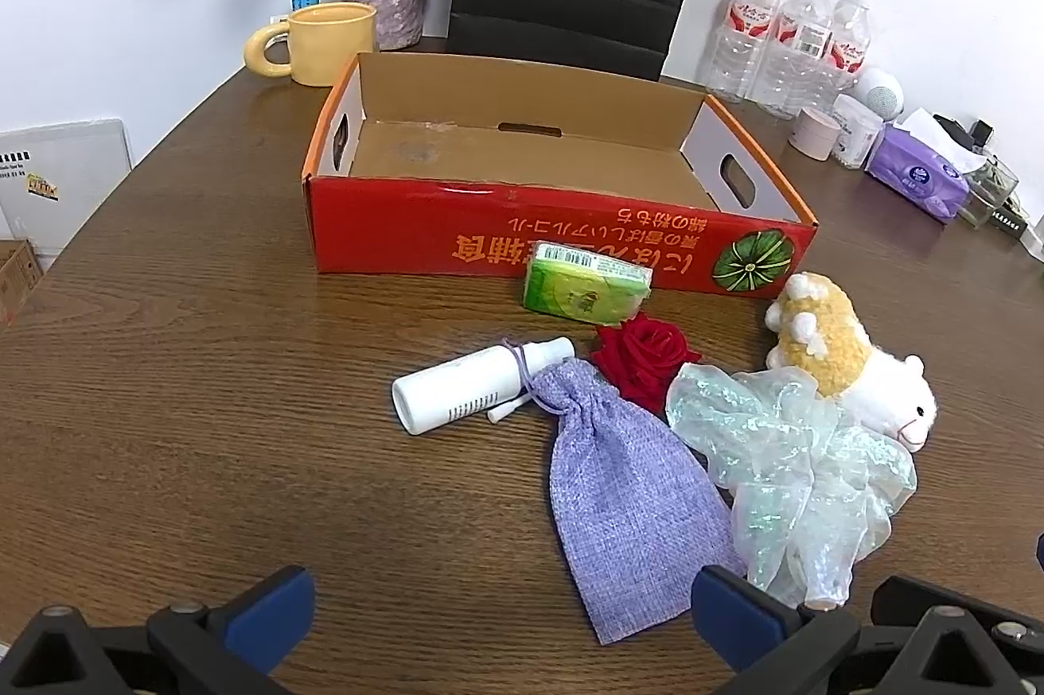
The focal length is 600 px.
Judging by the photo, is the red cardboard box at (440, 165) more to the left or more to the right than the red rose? Left
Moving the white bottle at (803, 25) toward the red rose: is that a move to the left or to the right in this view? Left
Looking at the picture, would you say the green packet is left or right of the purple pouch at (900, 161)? Left
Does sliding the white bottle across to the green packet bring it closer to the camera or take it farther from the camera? Closer
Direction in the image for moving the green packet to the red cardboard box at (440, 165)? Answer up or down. Up
